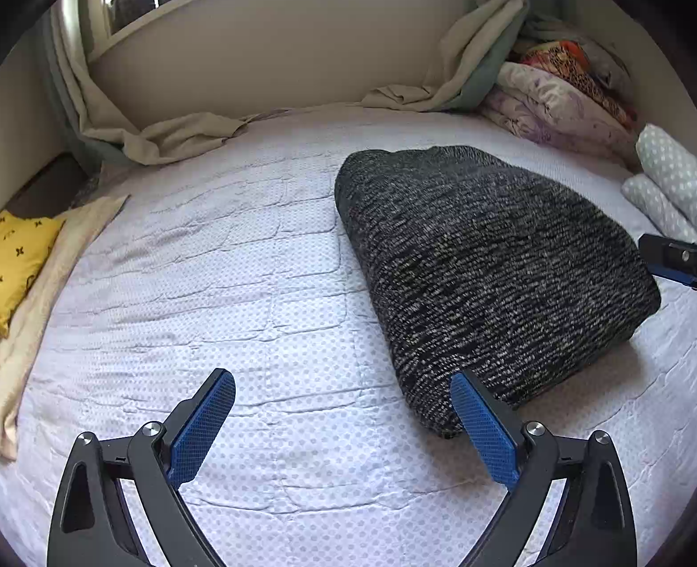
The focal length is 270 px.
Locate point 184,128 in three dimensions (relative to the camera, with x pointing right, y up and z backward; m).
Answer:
(-0.446, 0.436, -0.566)

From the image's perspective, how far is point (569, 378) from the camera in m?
0.14

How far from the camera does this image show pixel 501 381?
0.12 metres

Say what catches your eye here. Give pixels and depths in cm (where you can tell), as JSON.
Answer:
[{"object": "white dotted bed sheet", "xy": [242, 278], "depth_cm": 26.8}, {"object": "yellow patterned pillow", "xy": [20, 256]}, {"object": "beige curtain", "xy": [180, 136], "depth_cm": 56.2}, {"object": "cream cloth", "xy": [46, 305]}]

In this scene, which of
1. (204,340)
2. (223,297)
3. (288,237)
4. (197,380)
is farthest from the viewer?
(288,237)

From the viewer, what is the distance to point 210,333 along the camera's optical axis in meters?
0.22

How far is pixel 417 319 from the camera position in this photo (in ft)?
0.52

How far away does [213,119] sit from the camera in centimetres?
58.0

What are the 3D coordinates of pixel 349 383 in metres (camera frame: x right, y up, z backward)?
(0.001, -0.071, -0.186)

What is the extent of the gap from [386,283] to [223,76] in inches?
31.87

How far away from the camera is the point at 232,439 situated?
157 millimetres

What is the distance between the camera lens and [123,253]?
33.4 cm

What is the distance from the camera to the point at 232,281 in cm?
26.6

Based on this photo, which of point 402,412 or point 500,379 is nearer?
point 500,379

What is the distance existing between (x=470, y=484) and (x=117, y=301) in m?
0.42

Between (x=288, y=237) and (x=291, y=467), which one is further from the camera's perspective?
(x=288, y=237)

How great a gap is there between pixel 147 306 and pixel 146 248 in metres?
0.13

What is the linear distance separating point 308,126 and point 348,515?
2.261 feet
